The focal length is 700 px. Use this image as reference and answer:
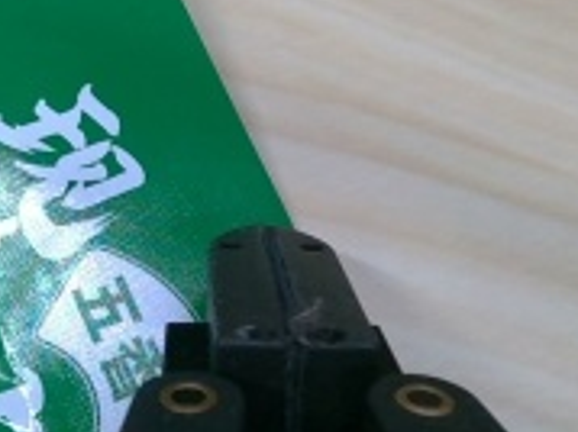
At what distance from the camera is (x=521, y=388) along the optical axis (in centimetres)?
12.2

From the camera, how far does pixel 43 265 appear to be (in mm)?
114

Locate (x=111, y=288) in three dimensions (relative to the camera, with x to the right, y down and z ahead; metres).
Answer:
(-0.026, 0.011, 0.101)

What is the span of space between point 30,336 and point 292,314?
53 mm

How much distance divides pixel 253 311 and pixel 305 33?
0.081 meters

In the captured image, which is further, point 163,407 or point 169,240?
point 169,240

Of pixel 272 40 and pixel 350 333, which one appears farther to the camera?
pixel 272 40

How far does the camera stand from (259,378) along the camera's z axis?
7.4cm

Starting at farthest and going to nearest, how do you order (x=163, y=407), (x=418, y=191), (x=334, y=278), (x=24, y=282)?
(x=418, y=191), (x=24, y=282), (x=334, y=278), (x=163, y=407)

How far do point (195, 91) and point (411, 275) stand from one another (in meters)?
0.052

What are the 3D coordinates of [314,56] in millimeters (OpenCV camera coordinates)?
(5, -32, 142)

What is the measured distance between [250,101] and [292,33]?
0.059 ft

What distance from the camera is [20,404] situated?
94 mm

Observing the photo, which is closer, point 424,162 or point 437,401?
point 437,401

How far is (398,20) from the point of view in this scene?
15.0 centimetres

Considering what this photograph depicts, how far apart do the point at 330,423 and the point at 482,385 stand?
5.4 centimetres

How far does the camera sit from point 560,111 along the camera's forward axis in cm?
14.7

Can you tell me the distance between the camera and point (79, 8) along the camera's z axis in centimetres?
13.4

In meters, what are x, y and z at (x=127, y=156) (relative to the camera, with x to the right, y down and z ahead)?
(-0.029, -0.011, 0.124)

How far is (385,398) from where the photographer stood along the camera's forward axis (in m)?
0.071

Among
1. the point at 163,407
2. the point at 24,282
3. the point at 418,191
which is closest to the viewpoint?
the point at 163,407

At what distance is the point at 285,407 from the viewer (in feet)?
0.246

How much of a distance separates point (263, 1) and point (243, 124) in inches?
1.24
